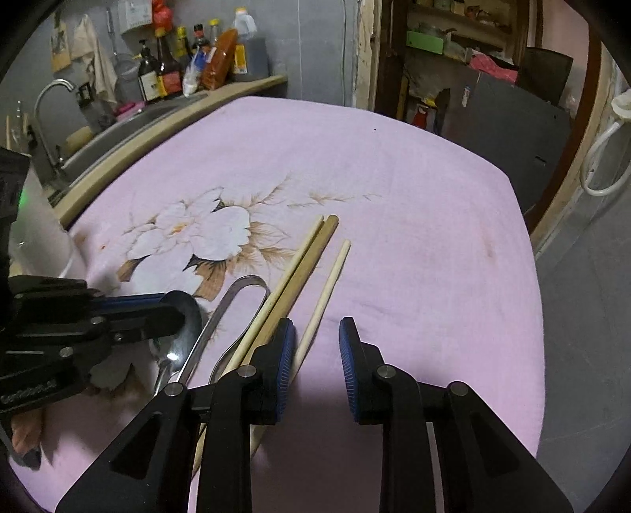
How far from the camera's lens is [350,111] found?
0.962 ft

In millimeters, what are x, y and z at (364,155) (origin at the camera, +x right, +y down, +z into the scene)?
(52, -107, 220)

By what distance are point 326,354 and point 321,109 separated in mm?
325

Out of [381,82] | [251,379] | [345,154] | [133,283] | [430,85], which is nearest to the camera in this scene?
[251,379]

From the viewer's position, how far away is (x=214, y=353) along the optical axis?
11.5 cm

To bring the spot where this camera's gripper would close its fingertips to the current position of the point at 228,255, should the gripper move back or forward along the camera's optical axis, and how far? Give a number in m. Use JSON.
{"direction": "forward", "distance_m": 0.023}

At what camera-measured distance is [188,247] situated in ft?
0.508

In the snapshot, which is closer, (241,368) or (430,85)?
(241,368)

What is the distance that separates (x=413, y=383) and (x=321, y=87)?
2.422ft

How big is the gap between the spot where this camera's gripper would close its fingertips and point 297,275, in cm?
3.3

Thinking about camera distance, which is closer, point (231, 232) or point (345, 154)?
point (231, 232)

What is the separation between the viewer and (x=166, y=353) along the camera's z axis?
0.110 m

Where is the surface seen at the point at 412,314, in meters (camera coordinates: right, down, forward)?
(0.055, 0.028, 0.124)

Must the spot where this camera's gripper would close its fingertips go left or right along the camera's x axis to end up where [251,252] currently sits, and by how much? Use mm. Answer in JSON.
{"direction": "left", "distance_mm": 41}

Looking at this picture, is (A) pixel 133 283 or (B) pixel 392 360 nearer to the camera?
(B) pixel 392 360

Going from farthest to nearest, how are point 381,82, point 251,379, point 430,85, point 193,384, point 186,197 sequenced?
point 430,85 → point 381,82 → point 186,197 → point 193,384 → point 251,379

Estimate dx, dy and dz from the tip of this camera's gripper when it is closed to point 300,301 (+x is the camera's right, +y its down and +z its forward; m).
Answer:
(-0.008, -0.016, 0.003)

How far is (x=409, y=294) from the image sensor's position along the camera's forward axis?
0.430ft

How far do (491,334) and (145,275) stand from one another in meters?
0.228

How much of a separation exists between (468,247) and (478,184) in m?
0.108

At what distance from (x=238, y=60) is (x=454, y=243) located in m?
0.705

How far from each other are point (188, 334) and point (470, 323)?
6.24 inches

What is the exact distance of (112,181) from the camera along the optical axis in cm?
26.8

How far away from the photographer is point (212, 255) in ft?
0.498

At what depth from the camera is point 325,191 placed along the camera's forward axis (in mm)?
187

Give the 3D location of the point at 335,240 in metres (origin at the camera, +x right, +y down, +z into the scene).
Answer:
(0.015, -0.015, 0.157)

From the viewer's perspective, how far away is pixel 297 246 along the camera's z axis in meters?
0.156
